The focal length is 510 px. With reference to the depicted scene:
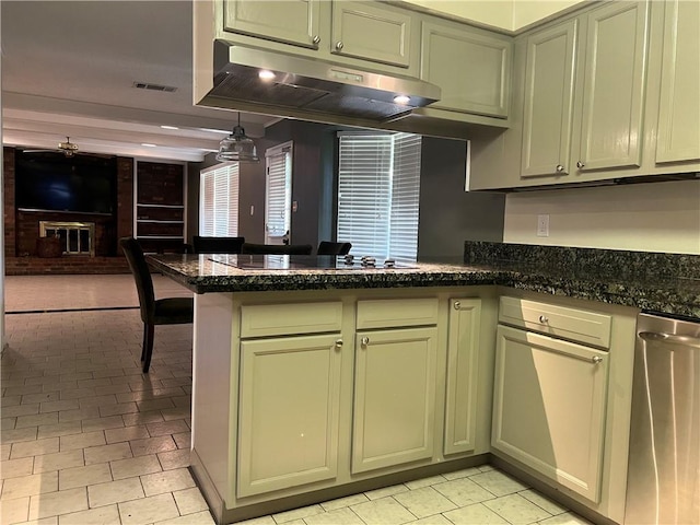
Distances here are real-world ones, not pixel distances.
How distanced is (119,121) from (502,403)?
665cm

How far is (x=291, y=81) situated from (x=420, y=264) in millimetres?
1058

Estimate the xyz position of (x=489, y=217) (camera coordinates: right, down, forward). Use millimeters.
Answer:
(843, -274, 3090)

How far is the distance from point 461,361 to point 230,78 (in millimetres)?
1478

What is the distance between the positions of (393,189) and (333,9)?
8.24 feet

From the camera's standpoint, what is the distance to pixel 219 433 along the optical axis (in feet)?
6.05

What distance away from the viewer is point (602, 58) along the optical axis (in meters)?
2.10

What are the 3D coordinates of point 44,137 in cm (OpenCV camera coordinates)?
(-535, -219, 895)

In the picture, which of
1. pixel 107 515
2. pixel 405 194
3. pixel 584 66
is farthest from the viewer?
pixel 405 194

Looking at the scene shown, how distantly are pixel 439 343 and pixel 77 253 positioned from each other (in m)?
10.4

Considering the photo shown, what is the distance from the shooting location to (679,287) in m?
1.75

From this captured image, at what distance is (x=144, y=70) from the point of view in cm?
468

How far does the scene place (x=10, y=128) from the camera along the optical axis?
7.89m

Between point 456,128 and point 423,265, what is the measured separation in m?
0.78

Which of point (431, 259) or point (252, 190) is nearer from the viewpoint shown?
point (431, 259)

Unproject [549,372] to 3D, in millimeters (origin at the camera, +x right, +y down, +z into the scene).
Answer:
(773, 426, 1980)

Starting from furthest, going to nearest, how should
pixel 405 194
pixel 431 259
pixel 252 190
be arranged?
1. pixel 252 190
2. pixel 405 194
3. pixel 431 259

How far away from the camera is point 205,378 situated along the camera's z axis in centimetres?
202

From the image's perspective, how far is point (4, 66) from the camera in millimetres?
4699

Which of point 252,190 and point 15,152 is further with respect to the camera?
point 15,152

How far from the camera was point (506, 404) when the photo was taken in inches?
86.4

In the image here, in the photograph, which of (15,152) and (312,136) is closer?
(312,136)

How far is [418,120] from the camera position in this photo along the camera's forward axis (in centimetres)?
253
